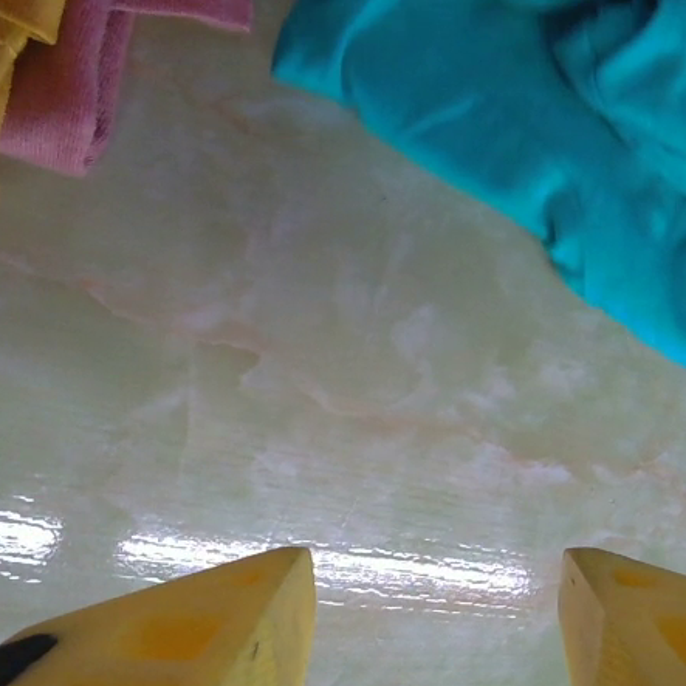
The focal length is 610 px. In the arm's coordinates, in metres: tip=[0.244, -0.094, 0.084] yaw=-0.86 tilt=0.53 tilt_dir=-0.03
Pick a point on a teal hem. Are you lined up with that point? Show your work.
Teal hem: at (661, 180)
Where the gripper would land: (337, 429)
Offset right in the image ~ 0.089 m
Offset up in the image ~ 0.068 m
Image right, in the arm's axes = (cos(yaw), sin(yaw)) = (cos(-0.86), sin(-0.86)) = (0.652, -0.758)
Image up, in the arm's axes = (-sin(yaw), cos(yaw)) = (0.758, 0.652)
Move = offset right * image right + offset up * image up = 0.089 * (0.652, -0.758) + 0.068 * (0.758, 0.652) = (0.110, -0.023) m
Goal = tip + move = (0.244, -0.094) + (0.110, -0.023) = (0.354, -0.117) m
Distance to move = sqrt(0.110**2 + (-0.023)**2) = 0.112 m
Lined up (within 0.02 m)? 0.112 >= 0.02, so no
